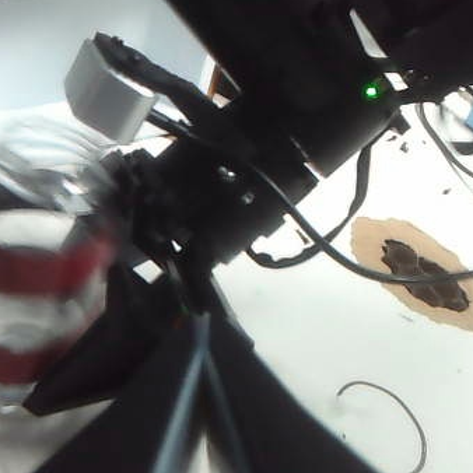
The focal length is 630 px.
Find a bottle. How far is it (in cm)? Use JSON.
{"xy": [35, 241], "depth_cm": 25.8}
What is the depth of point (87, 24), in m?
0.480
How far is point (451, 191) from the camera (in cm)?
60.8
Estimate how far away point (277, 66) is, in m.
0.255
